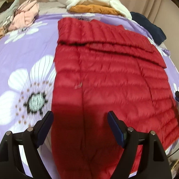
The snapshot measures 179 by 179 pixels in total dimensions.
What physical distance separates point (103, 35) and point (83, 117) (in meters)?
0.207

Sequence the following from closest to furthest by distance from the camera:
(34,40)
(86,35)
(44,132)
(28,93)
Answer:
(44,132), (28,93), (86,35), (34,40)

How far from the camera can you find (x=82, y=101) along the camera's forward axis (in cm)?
13.9

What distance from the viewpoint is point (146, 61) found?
21.4cm

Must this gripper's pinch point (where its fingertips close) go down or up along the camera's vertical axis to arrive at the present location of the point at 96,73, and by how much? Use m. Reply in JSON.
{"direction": "up", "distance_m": 0.068}

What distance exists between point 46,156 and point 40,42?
0.324 m

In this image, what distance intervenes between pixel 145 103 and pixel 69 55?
0.190m

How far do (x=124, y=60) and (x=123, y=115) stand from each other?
5.28 inches

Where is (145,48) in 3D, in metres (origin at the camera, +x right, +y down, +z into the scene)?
(0.207, -0.146, 0.229)

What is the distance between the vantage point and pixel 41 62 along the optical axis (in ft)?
0.616

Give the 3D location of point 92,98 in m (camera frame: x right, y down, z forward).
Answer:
(0.004, 0.015, 0.141)

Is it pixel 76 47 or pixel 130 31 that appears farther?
pixel 130 31

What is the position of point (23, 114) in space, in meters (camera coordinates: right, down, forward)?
(-0.126, 0.049, 0.120)

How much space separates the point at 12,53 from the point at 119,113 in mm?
355

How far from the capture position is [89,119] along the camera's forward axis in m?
0.125

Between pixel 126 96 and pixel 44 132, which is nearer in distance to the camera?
pixel 44 132

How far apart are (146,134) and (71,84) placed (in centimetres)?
13.9

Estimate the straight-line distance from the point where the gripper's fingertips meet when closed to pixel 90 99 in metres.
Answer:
0.027

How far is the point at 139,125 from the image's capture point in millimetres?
121

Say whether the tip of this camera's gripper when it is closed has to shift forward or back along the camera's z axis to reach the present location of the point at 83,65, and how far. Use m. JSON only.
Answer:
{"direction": "forward", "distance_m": 0.039}

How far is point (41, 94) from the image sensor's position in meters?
0.148

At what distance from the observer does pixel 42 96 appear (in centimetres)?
14.6

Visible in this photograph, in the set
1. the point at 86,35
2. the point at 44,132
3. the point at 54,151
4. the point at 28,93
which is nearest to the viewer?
the point at 44,132

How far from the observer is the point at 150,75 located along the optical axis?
192mm

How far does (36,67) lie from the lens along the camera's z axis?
0.178m

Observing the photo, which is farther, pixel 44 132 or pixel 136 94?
pixel 136 94

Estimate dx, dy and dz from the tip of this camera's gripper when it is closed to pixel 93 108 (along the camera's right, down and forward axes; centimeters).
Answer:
(2.1, -0.5, 0.4)
